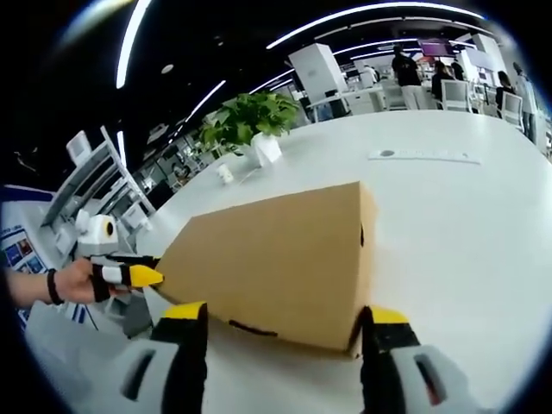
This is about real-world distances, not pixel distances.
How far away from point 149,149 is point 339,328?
6.779 meters

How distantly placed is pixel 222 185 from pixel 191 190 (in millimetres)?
500

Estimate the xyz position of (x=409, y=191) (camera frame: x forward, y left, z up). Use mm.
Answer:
(251, -212, 50)

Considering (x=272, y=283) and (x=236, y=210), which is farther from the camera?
(x=236, y=210)

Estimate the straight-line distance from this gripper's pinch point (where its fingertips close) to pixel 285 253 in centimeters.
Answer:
3.5

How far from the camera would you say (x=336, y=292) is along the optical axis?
0.089m

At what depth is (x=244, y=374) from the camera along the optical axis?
0.147 metres

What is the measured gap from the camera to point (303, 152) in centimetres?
62.7

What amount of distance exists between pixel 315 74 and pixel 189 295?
5712 millimetres

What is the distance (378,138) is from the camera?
46.8 centimetres

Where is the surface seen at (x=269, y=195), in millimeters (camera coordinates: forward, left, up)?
(457, 36, 66)

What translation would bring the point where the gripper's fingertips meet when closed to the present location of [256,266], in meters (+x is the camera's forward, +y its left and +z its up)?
(0.001, 0.031, 0.023)

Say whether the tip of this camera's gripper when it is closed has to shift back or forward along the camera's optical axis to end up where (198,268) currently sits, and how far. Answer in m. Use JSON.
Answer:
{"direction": "forward", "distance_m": 0.033}

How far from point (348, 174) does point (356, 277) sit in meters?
0.330

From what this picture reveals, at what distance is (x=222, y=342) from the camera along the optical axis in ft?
0.625

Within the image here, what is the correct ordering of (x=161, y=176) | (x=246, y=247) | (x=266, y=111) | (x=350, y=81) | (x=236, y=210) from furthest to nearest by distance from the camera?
(x=161, y=176) → (x=350, y=81) → (x=266, y=111) → (x=236, y=210) → (x=246, y=247)

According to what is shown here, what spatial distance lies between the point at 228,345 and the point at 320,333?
17.4cm

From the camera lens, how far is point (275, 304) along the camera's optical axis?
0.323 ft

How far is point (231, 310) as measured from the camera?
108 mm

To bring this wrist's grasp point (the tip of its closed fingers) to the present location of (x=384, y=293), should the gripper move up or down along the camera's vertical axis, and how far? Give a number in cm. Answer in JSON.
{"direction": "down", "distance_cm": 2.2}

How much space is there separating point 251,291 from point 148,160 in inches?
261.53

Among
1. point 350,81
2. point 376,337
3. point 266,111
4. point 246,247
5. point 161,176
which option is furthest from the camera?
point 161,176

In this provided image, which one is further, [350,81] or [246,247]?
[350,81]

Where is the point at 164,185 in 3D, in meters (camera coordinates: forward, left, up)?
(2.277, 1.801, 0.551)

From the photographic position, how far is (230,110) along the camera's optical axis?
1.598 feet

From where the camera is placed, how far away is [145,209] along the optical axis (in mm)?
1786

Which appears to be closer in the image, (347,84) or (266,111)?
(266,111)
